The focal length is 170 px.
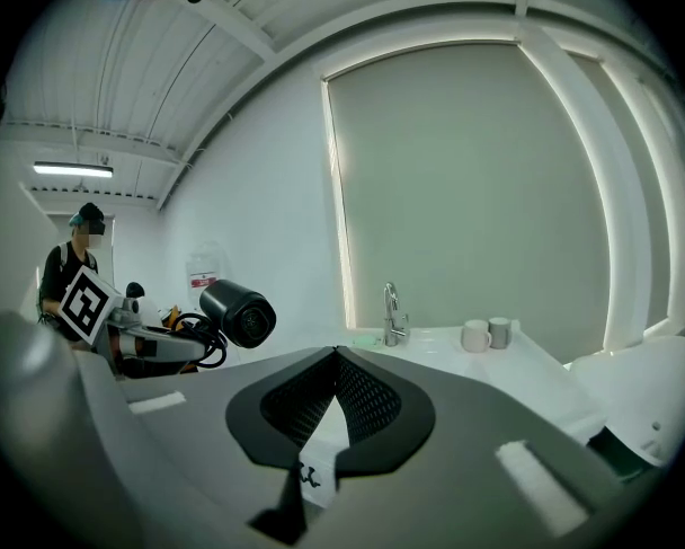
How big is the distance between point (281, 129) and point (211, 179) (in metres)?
0.988

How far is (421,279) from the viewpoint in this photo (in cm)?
72.7

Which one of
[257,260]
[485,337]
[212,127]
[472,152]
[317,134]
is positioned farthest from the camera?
[212,127]

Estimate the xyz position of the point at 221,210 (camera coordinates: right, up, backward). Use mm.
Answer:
(-1008, 527, -1180)

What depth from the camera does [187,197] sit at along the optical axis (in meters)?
1.611

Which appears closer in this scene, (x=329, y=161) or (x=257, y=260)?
(x=329, y=161)

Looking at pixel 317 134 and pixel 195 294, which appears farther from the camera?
pixel 195 294

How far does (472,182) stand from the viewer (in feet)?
1.930

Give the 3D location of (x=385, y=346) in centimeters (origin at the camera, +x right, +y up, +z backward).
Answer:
(16.2, -27.0, -60.4)

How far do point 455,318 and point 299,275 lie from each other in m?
0.773

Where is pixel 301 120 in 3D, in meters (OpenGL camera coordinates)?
(-0.248, 0.936, -0.795)

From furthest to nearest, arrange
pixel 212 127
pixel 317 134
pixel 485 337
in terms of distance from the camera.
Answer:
1. pixel 212 127
2. pixel 317 134
3. pixel 485 337

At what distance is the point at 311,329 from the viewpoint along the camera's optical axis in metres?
0.836

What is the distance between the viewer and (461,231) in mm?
637

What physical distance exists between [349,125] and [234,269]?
1222mm

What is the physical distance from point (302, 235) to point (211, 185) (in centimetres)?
133.6

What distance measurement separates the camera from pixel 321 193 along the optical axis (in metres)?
0.768

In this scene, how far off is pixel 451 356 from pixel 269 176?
1276 millimetres

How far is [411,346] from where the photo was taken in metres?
0.582

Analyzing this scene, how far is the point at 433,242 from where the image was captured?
694 mm

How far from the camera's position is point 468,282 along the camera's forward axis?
0.642m

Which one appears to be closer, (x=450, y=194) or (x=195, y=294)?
(x=450, y=194)

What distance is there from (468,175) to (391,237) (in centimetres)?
46.1
